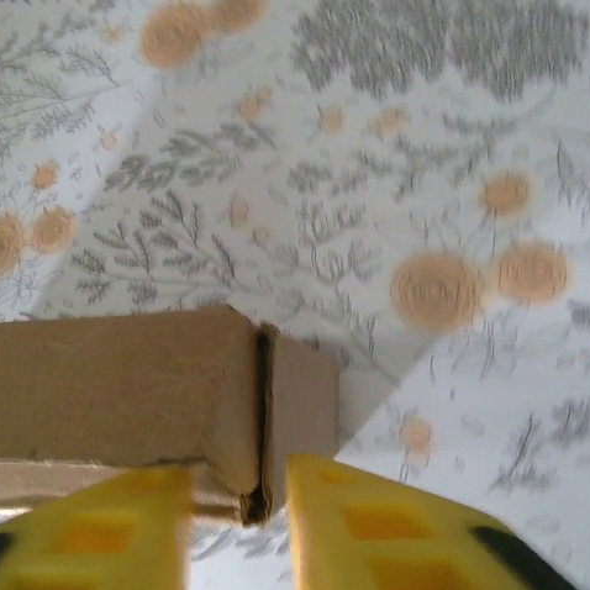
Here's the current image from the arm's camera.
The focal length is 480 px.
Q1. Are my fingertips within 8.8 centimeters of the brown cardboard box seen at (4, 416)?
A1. Yep

